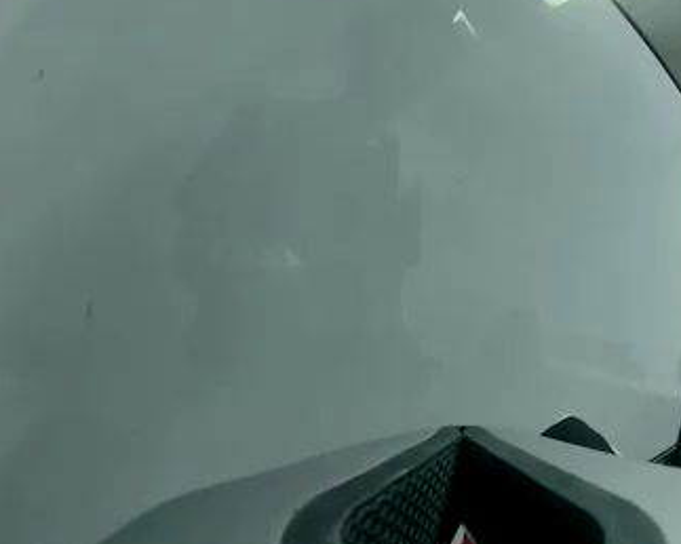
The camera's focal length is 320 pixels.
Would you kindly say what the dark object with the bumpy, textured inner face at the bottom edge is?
It looks like part of the gripper holding the camera.

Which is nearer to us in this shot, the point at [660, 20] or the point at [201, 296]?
The point at [201, 296] is closest.

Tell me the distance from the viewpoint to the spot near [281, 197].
Roughly 19.9 centimetres from the viewpoint.

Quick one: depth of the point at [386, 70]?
It's roughly 21.2 centimetres from the lens.

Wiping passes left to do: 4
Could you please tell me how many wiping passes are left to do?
4 passes

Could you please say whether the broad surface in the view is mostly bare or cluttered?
Mostly bare

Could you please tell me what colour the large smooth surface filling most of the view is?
Greyish green

